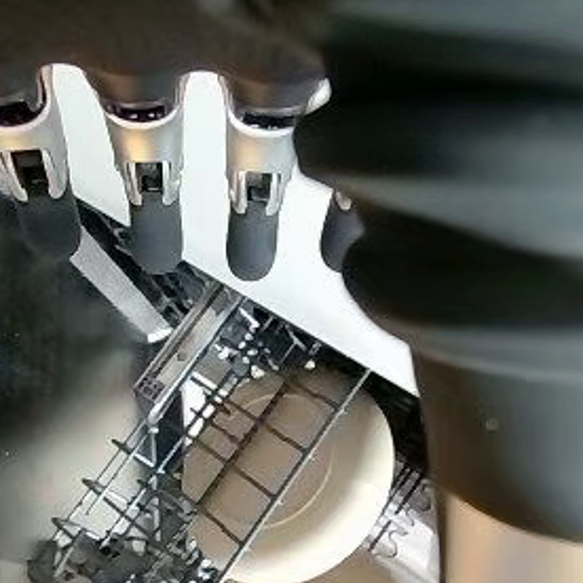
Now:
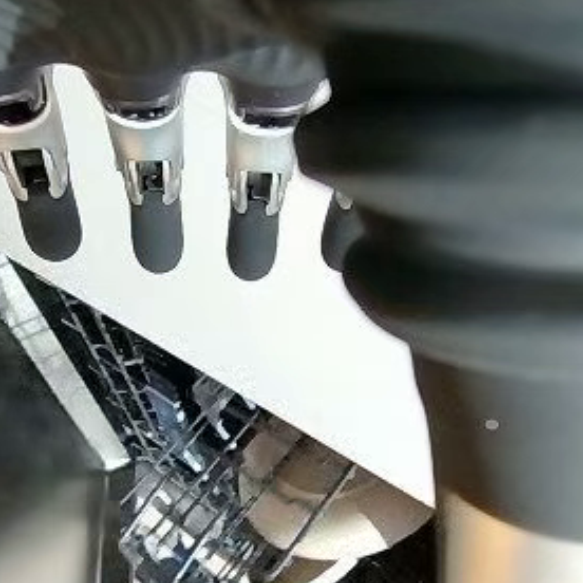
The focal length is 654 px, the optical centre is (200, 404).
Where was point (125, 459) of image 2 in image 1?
[167, 330]
